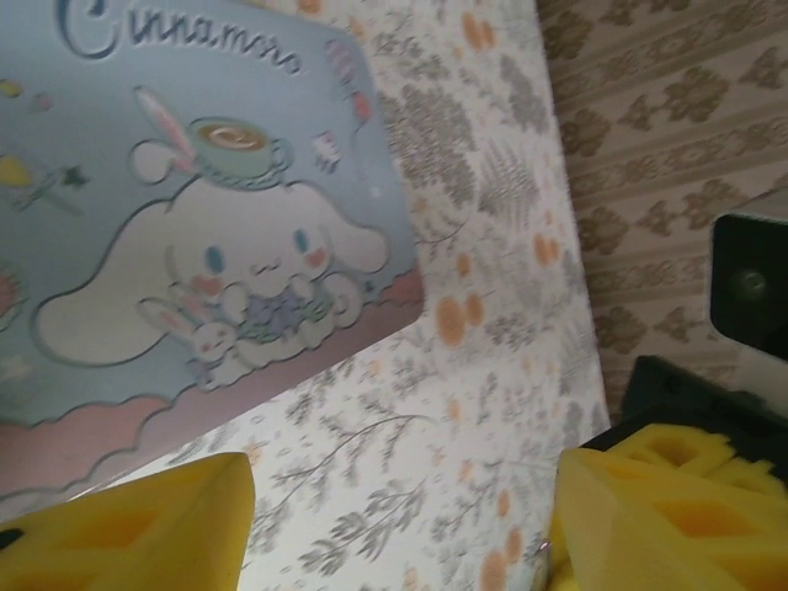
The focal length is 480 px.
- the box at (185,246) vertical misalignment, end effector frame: 1.0 inches up
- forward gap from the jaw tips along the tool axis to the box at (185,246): 2.3 inches
